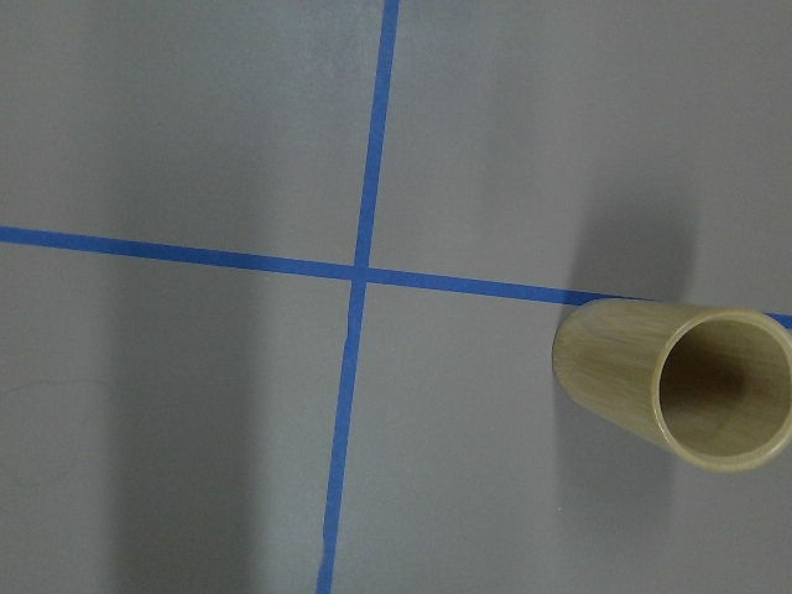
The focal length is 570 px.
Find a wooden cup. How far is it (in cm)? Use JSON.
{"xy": [694, 378], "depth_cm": 36.8}
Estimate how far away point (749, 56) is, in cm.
41.2
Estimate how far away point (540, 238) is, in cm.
40.1
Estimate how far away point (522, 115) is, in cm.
39.7
